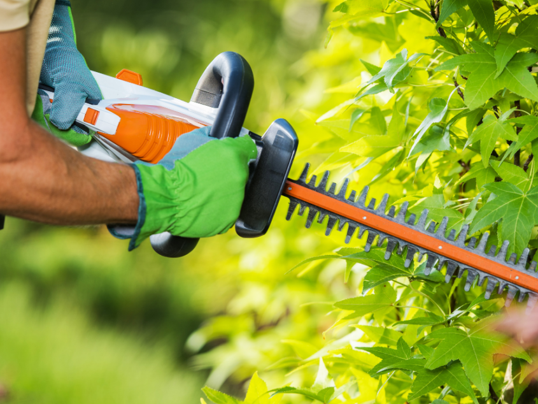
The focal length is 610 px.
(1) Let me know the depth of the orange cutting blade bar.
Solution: Approximately 67.3cm.
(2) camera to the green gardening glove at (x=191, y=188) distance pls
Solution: Approximately 62.4cm.
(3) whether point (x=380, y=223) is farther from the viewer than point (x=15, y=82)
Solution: Yes.
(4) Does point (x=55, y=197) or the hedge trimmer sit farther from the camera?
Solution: The hedge trimmer.
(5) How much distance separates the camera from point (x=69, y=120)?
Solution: Approximately 69.6cm.
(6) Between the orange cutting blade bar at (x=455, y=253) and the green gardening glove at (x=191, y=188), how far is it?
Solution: Approximately 29.5cm.
